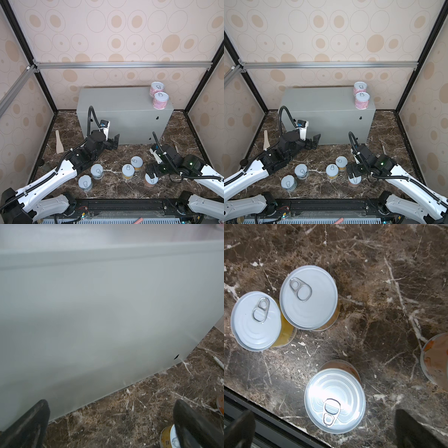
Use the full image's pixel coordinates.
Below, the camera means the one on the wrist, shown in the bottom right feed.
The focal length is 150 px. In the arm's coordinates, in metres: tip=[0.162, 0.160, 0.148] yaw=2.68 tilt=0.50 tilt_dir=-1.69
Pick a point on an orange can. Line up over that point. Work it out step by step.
Orange can: pixel (335, 400)
Spot straight below the gripper: (334, 379)
Offset right in the image: about 0.000 m
Offset up in the image: about -0.025 m
Image right, in the arm's axes = (cos(yaw), sin(yaw)) = (cos(2.68), sin(2.68)) = (-0.895, 0.445)
Image up, in the arm's axes = (-sin(yaw), cos(yaw)) = (-0.445, -0.895)
Move = offset right * image right + offset up * image up = 0.000 * (-0.895, 0.445) + (-0.025) * (-0.445, -0.895) = (0.011, 0.022) m
New position = tip + move = (0.162, 0.160) + (0.011, 0.022) = (0.173, 0.182) m
Distance to move = sqrt(0.011^2 + 0.022^2) = 0.025 m
Lined up already (within 0.02 m)? 0.025 >= 0.02, so no
